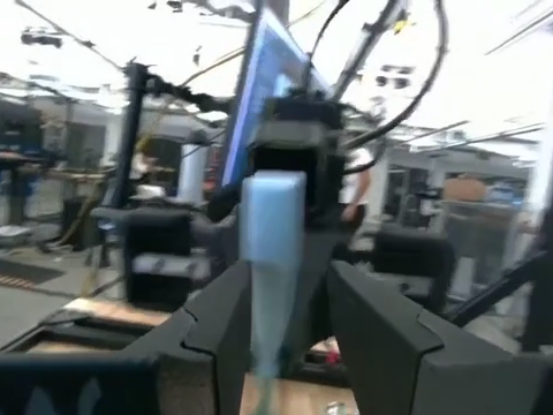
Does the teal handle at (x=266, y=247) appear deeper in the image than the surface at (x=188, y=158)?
No.
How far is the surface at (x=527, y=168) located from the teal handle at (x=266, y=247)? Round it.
489 cm.
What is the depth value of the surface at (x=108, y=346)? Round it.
54 cm.
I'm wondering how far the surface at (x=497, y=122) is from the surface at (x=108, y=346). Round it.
473 cm.
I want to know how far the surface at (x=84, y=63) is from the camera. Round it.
440 cm.
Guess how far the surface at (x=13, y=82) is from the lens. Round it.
429 cm.
